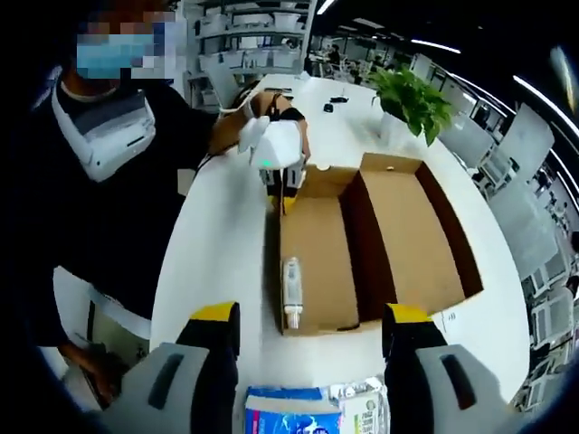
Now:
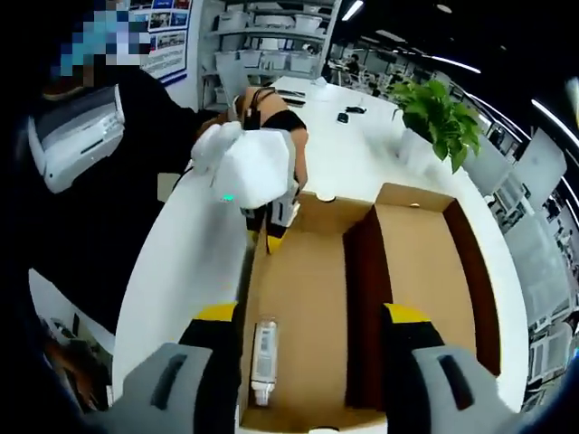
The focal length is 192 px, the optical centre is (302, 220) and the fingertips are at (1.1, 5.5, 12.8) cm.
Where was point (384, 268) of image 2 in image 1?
[373, 218]
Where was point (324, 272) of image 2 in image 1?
[327, 225]
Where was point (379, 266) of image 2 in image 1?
[369, 216]
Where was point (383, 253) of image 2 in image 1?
[370, 206]
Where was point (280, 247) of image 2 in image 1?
[293, 207]
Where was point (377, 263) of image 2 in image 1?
[367, 214]
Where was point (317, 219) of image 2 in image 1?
[318, 185]
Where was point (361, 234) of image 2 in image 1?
[352, 193]
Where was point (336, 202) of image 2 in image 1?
[331, 170]
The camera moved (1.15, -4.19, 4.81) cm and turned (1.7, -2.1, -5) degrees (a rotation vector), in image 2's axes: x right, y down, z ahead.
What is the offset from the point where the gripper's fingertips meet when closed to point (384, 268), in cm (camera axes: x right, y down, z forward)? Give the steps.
Same point in image 1: (373, 218)
Lens distortion: too large to triangulate
Estimated depth ≈ 24.8 cm
Right of the camera ≈ 11.5 cm
Down from the camera ≈ 6.9 cm
Offset = (right, down, depth) - fingertips = (11.5, 6.9, 24.8) - (1.1, 5.5, 12.8) = (10.4, 1.4, 12.0) cm
Is that point where the fingertips would close? no
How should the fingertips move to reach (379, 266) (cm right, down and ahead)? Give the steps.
Same point in image 1: (369, 216)
Lens distortion: too large to triangulate
Estimated depth ≈ 26.1 cm
Right of the camera ≈ 11.3 cm
Down from the camera ≈ 6.8 cm
Offset = (right, down, depth) - fingertips = (11.3, 6.8, 26.1) - (1.1, 5.5, 12.8) = (10.2, 1.3, 13.3) cm
Is that point where the fingertips would close? no
